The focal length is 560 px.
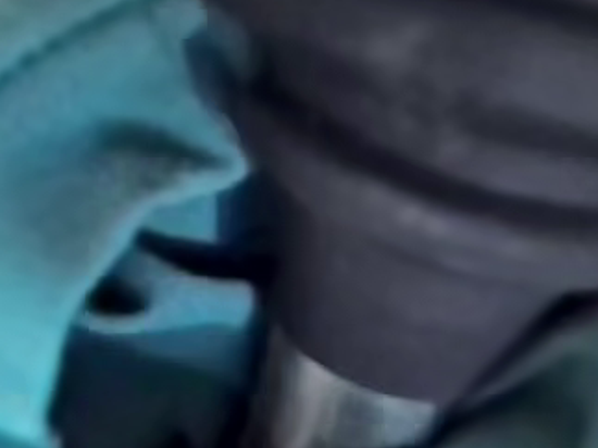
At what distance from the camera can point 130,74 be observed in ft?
0.208

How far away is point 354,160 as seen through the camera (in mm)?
57

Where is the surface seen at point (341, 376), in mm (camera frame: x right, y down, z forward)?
(5, 19, 68)

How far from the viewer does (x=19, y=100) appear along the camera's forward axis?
0.201ft

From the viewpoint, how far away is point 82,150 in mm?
64

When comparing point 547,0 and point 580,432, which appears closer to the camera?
point 547,0

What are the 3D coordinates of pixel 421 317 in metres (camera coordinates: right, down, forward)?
(0.013, 0.010, 0.063)

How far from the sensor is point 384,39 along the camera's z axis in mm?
52

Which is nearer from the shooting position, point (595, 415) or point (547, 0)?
point (547, 0)

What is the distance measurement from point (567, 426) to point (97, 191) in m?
0.062

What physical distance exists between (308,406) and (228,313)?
1.5cm

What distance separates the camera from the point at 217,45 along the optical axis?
0.207ft

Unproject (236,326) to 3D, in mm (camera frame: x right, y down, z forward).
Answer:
(-8, 13, 70)

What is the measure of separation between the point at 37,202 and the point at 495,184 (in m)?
0.048

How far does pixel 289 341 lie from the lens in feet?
0.227

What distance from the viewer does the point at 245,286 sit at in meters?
0.069

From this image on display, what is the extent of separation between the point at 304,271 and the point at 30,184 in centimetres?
3.3

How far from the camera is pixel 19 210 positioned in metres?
0.060

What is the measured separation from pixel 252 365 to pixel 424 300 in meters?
0.025

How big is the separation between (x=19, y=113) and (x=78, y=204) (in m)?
0.012
